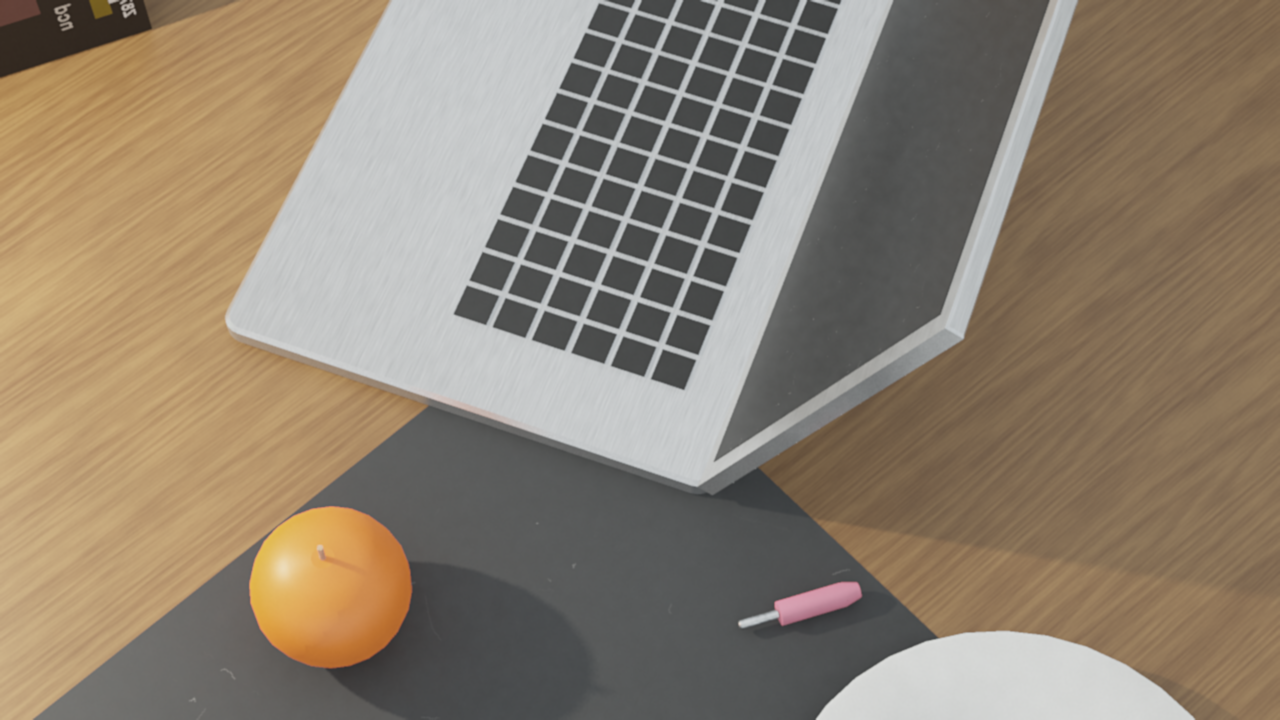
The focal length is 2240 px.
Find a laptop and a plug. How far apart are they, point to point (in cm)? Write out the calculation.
Laptop: at (655, 214), depth ≈ 103.8 cm
Plug: at (807, 605), depth ≈ 94.9 cm
Difference across the image ≈ 18.3 cm
Depth difference = 103.8 − 94.9 = 8.9 cm
Straight-line distance = √(difference across the image² + depth difference²) = √(18.3² + 8.9²) = 20.3 cm
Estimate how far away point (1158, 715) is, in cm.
92.3
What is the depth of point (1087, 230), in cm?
105.2
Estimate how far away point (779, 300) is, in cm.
100.2
